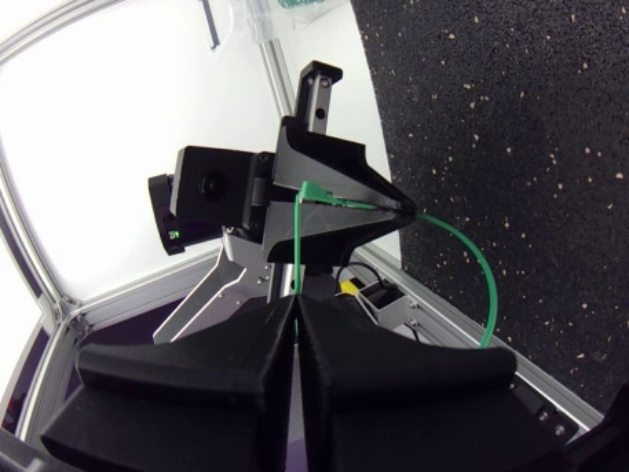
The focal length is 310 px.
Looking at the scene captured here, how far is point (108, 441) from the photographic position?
0.028m

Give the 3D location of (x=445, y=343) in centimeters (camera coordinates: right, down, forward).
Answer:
(19.4, 16.0, 41.6)

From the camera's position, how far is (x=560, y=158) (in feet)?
0.609

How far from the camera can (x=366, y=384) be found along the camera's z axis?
0.127 feet

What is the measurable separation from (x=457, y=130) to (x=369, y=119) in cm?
19.2

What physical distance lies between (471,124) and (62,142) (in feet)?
2.607

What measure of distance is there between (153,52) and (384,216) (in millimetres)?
721

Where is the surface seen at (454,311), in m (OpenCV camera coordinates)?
(0.196, 0.107, 0.398)

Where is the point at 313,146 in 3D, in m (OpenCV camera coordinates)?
(-0.001, -0.046, 0.157)

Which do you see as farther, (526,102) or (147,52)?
(147,52)

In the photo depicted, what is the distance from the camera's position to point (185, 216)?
169mm

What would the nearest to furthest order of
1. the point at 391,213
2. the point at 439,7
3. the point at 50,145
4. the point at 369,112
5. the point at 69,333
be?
the point at 391,213, the point at 439,7, the point at 369,112, the point at 50,145, the point at 69,333

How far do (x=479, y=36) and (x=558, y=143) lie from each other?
11.2 cm

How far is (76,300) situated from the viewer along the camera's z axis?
65.6 centimetres

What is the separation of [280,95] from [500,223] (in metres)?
0.572

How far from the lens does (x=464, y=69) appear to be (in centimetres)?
23.7

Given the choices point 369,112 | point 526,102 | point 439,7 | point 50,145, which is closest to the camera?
point 526,102

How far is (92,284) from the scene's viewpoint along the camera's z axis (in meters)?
0.674

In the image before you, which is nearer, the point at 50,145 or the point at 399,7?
the point at 399,7

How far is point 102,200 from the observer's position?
2.042 ft

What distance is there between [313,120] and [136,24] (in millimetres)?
669

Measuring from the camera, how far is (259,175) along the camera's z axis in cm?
17.4

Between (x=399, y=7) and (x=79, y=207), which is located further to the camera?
(x=79, y=207)
